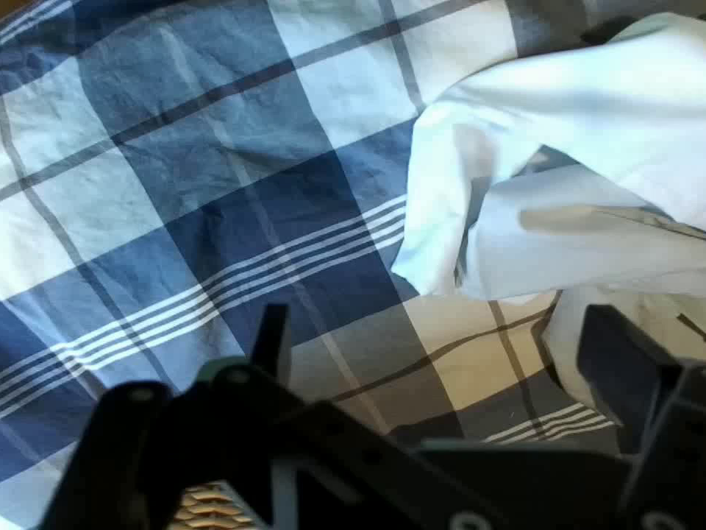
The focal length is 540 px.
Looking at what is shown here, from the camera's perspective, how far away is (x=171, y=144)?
422 millimetres

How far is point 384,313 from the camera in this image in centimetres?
51.0

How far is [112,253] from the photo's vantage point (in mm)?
452

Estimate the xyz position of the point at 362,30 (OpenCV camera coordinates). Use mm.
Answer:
(7, -172, 396)

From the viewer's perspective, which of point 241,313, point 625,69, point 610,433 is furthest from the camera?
point 610,433

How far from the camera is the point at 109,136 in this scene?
41.4cm

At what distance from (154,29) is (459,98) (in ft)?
0.753

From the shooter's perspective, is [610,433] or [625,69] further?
[610,433]

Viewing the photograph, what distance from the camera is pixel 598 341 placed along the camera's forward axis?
5.97 inches

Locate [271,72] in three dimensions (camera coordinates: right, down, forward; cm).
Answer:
(-6.2, -14.6, 40.7)

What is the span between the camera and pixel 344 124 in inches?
16.82

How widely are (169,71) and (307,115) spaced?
10.8 centimetres

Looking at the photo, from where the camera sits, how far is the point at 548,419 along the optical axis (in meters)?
0.600

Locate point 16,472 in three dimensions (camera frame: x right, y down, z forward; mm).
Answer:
(-338, 209, 527)

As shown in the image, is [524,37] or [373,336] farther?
[373,336]

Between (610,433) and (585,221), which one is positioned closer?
(585,221)

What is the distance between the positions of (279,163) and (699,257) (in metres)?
0.343

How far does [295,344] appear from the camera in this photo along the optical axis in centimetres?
51.3

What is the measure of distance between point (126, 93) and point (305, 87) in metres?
0.135

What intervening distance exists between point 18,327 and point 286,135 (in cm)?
29.6

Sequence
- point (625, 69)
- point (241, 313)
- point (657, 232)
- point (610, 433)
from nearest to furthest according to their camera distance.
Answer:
point (625, 69), point (657, 232), point (241, 313), point (610, 433)

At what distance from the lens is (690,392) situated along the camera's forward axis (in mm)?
111

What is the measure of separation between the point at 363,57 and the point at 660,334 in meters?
0.359
